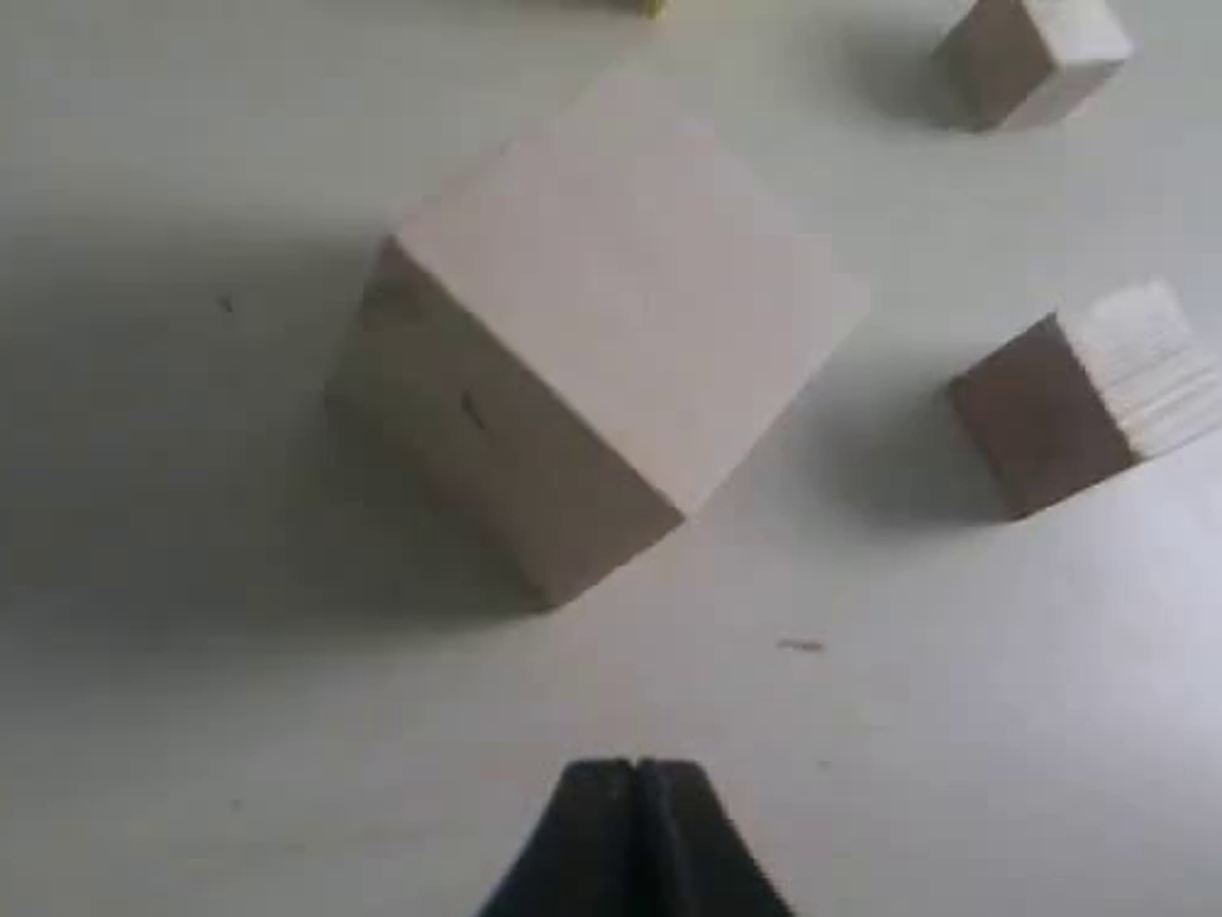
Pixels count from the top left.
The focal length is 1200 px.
If the image were rotated 90 degrees clockwise, would the largest pale wood cube near (591,328) be above or below the smallest pale cube near (1106,388)? -> above
To slide the smallest pale cube near (1106,388) away from the centre of the photo, which side of it should I push, right or left? -> left
